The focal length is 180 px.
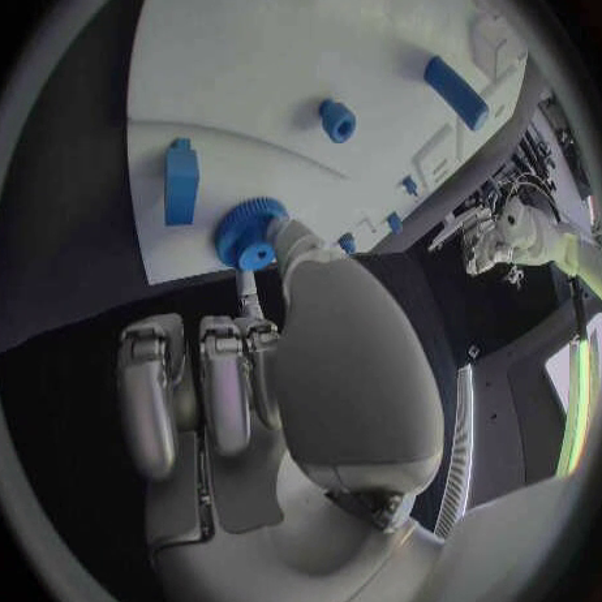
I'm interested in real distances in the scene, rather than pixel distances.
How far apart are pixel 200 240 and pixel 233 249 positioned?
27 millimetres

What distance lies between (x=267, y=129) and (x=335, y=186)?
0.087 m

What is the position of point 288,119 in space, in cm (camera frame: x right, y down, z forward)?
(-0.5, -6.4, 6.1)

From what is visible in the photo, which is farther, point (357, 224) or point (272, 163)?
point (357, 224)

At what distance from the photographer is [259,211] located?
109 millimetres

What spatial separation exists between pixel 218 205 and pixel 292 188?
0.052 metres

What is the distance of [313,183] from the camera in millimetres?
118

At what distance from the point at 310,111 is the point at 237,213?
2.62 inches

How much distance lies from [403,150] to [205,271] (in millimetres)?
202

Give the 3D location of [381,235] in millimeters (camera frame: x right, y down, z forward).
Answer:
(159, -104, 318)

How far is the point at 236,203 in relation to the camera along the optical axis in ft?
0.334

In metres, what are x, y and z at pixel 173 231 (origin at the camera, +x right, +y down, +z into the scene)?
(-0.080, -0.035, 0.090)

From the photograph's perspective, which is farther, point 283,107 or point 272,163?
point 272,163

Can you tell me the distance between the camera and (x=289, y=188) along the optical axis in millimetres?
113

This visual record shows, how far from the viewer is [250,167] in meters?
0.083

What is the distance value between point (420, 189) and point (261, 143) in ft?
0.840

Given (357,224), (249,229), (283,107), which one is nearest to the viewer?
(283,107)

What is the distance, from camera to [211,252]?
0.129 meters

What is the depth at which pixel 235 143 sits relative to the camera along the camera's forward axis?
0.067 metres

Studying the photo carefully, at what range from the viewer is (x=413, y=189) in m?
0.169

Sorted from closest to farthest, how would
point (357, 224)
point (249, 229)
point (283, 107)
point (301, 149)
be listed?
point (283, 107) → point (301, 149) → point (249, 229) → point (357, 224)

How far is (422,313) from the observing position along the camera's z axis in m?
1.589

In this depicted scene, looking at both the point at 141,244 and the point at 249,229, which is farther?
the point at 249,229
